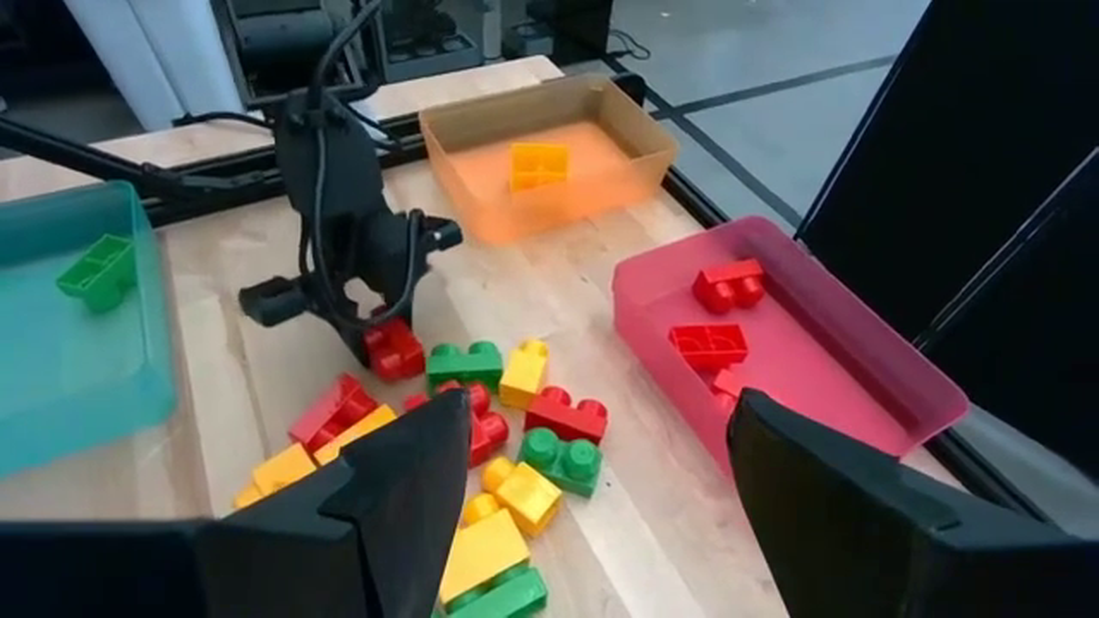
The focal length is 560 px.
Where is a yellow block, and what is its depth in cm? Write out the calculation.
Pixel: (521, 383)
Edges: (512, 406), (536, 341)
Apparent size = sqrt((536 - 512)^2 + (406 - 341)^2) = 69 px
Real size: about 6.1 cm
Distance = focal length * real size / apparent size = 560 * 6.1 / 69 = 49.5 cm
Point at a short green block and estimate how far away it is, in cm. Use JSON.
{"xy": [97, 280], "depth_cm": 48.9}
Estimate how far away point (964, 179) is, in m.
1.311
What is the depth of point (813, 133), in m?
2.341
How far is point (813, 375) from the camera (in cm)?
51.1
